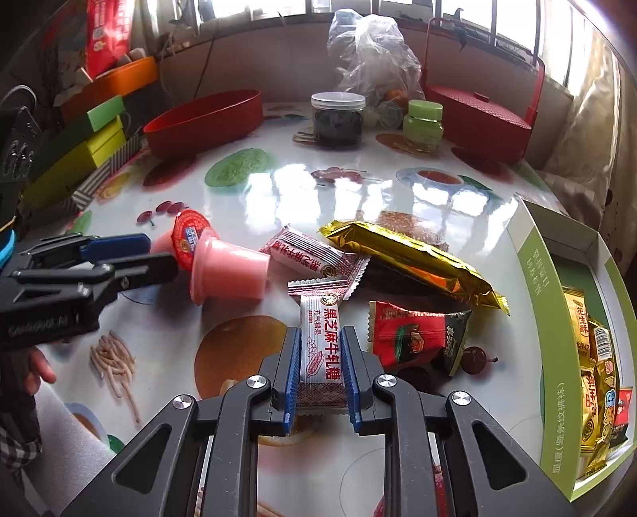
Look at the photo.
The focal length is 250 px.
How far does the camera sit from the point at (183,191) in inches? It's about 9.2 inches away.
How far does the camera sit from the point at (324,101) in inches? It's about 9.6 inches away.
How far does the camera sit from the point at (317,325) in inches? It's about 4.5 inches away.
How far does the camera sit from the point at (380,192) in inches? It's about 8.4 inches away.
